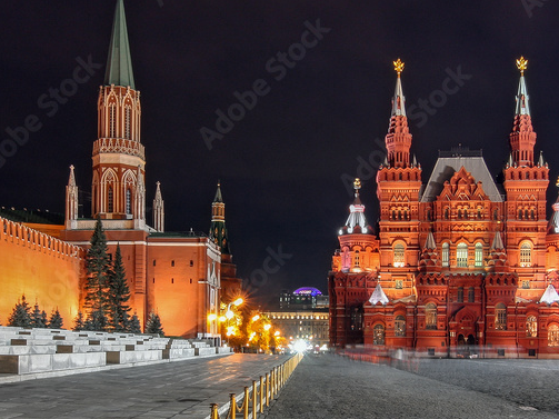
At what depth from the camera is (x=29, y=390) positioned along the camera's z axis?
39.0ft

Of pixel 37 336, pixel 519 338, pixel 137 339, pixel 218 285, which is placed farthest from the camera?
pixel 218 285

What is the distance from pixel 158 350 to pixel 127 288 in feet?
97.2

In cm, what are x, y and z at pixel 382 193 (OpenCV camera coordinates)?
(959, -141, 6386)

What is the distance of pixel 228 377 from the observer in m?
18.1

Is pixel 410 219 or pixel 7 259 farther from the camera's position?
pixel 410 219

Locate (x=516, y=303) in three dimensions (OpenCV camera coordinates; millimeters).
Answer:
(20048, 7987, 57270)

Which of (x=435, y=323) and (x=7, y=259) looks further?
(x=435, y=323)

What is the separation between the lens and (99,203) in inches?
2416

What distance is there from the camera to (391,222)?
208 feet

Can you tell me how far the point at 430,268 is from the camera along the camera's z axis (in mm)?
58985

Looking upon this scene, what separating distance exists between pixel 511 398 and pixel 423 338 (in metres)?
43.0

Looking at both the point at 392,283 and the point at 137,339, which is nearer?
the point at 137,339

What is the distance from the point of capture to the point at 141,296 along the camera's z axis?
6079 centimetres

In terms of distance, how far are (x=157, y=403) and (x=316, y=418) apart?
2579mm

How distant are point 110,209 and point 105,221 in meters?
1.16

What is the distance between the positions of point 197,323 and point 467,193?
27.1m

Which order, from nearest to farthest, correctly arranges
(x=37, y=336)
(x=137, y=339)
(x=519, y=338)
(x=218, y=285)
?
(x=37, y=336) < (x=137, y=339) < (x=519, y=338) < (x=218, y=285)

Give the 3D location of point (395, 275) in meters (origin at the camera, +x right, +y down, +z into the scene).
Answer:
(10.59, 6.00, 62.69)

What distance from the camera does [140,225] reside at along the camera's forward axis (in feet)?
203

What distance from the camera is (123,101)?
6245 cm

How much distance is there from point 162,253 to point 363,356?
68.5 feet

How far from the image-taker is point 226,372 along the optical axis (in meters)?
20.5
